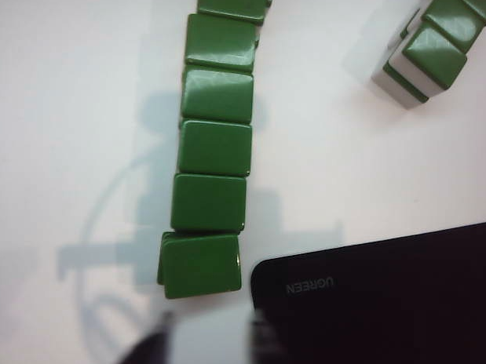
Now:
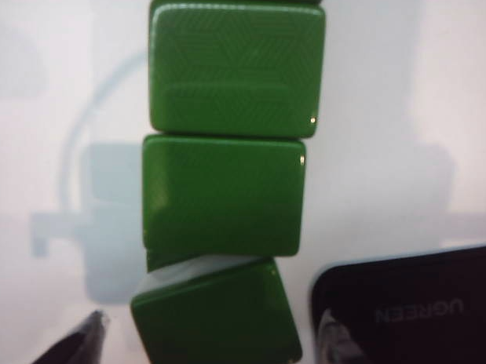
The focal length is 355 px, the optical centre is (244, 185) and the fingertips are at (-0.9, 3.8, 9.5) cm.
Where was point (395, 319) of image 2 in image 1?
[298, 291]
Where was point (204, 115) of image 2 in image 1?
[203, 164]
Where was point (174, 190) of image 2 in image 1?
[188, 198]
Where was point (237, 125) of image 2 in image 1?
[217, 169]
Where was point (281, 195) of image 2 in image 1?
[236, 200]
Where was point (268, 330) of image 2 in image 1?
[231, 268]
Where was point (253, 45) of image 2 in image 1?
[224, 137]
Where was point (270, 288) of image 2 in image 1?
[232, 245]
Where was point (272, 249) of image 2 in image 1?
[232, 225]
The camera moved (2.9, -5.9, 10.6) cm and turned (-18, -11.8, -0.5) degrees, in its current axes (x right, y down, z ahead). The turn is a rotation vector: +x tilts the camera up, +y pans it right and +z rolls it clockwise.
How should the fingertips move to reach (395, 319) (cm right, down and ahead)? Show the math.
Match in image 1: (298, 291)
Lens distortion: small
With the camera's turn undone = (298, 291) rotated by (18, 11.8, 0.5) degrees = (372, 179)
Shift in y = 179 - 319 = -140 px
Pixels from centre = 179 - 185 = -6 px
Depth = (focal length * move down - pixels from centre * move ahead) / shift = (355 * (-5.9) - (-6) * 10.6) / (-140) = (-2094.5 - (-63.6)) / (-140) = -2030.9 / (-140) = 14.5 cm
Right of the camera = (x - centre x) * depth / focal length = (395 - 244) * 14.5 / 355 = 6.2 cm
Down from the camera = (y - centre y) * depth / focal length = (319 - 185) * 14.5 / 355 = 5.5 cm
Offset = (right, down, depth) - fingertips = (6.2, 5.5, 14.5) - (-0.9, 3.8, 9.5) = (7.1, 1.7, 5.0) cm
Would the fingertips close on that exact spot? no
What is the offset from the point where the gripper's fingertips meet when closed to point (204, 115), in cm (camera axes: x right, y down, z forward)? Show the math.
Match in image 1: (203, 164)
Lens distortion: small
With the camera's turn undone = (203, 164) rotated by (18, 11.8, 0.5) degrees = (277, 46)
Shift in x = 277 - 204 = 73 px
Pixels from centre = 277 - 244 = 33 px
Depth = (focal length * move right - pixels from centre * move ahead) / shift = (355 * 2.9 - 33 * 10.6) / 73 = (1029.5 - 349.8) / 73 = 679.7 / 73 = 9.3 cm
Right of the camera = (x - centre x) * depth / focal length = (204 - 244) * 9.3 / 355 = -1.0 cm
Down from the camera = (y - centre y) * depth / focal length = (115 - 185) * 9.3 / 355 = -1.8 cm
Offset = (right, down, depth) - fingertips = (-1.0, -1.8, 9.3) - (-0.9, 3.8, 9.5) = (-0.1, -5.6, -0.2) cm
Would the fingertips close on that exact spot? no
